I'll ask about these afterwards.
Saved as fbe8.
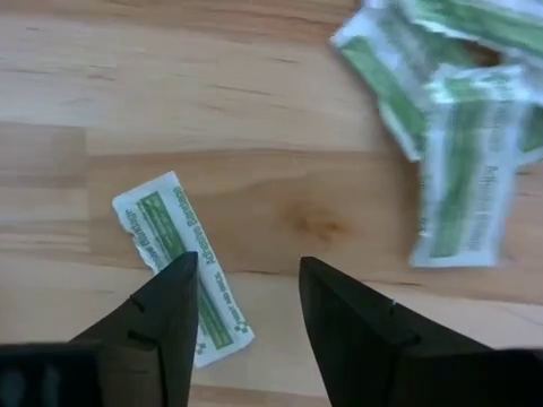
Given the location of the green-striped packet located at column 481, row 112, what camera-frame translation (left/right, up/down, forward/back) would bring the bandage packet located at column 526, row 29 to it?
Left 0.008 m, down 0.019 m and forward 0.003 m

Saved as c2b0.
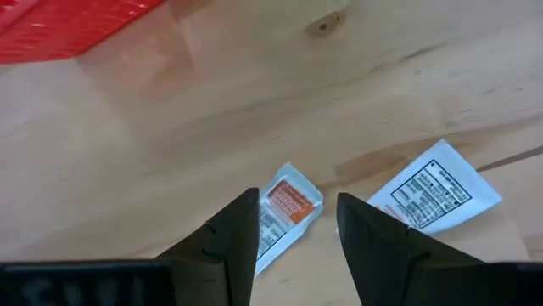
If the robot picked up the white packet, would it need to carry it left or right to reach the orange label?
Left

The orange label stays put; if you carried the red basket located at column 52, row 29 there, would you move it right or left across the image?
Right

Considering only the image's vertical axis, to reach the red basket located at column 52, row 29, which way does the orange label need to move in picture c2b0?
Up

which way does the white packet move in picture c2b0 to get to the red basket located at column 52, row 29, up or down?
Up

